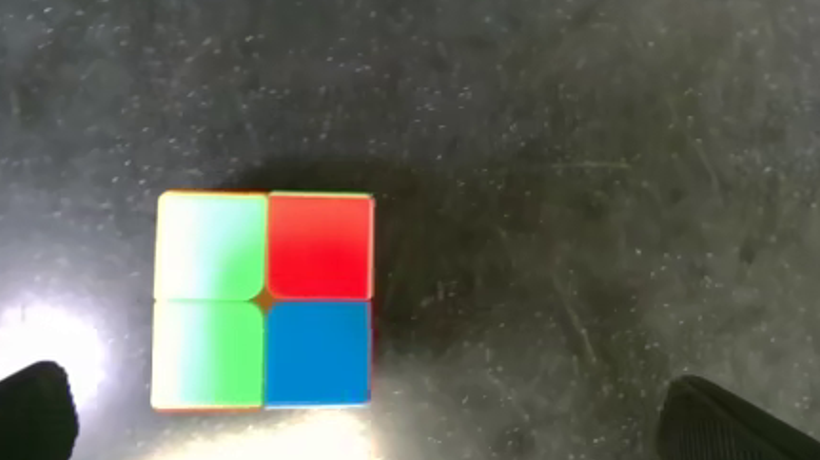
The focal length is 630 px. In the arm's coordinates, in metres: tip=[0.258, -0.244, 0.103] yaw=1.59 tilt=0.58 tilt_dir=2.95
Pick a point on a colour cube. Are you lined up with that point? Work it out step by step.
Colour cube: at (265, 301)
Going straight down, the gripper lands at: (342, 333)
Offset right in the picture ~ -0.019 m
Offset up in the picture ~ 0.007 m
Picture right, in the arm's axes = (cos(yaw), sin(yaw)) = (cos(1.59), sin(1.59)) = (-0.019, 1.000)
Picture up, in the arm's axes = (-sin(yaw), cos(yaw)) = (-1.000, -0.019)
Move = offset right * picture right + offset up * picture up = -0.019 * (-0.019, 1.000) + 0.007 * (-1.000, -0.019) = (-0.007, -0.019) m
New position = tip + move = (0.258, -0.244) + (-0.007, -0.019) = (0.251, -0.263) m
Distance to move = sqrt((-0.007)**2 + (-0.019)**2) = 0.02025 m
Lined up (within 0.02 m)? 0.02025 >= 0.02, so no
